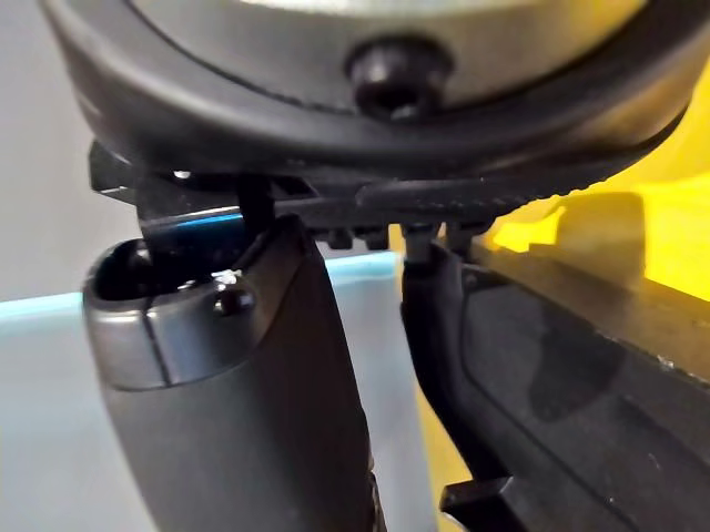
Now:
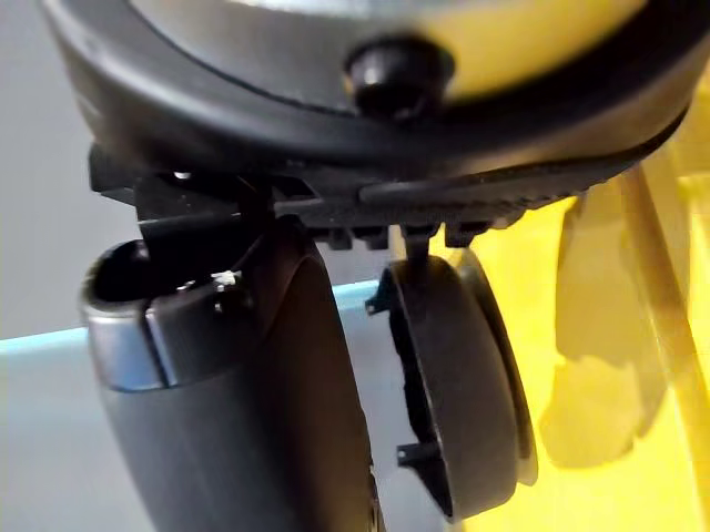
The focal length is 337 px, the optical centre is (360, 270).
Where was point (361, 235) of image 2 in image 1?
on the gripper
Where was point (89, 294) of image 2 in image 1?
on the gripper
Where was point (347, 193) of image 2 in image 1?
on the gripper
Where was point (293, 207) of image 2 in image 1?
on the gripper
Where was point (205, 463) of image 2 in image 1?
moved
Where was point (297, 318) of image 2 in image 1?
on the gripper
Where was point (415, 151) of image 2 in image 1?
on the gripper
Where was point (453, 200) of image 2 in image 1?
on the gripper
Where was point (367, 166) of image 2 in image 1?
on the gripper
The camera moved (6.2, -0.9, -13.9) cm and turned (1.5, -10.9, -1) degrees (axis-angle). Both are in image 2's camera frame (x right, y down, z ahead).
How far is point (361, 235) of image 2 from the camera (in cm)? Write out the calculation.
Same point in image 1: it moves with the camera, so can't triangulate
Depth ≈ 10.6 cm
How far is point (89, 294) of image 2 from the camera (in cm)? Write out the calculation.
Same point in image 1: it moves with the camera, so can't triangulate
Depth ≈ 6.2 cm
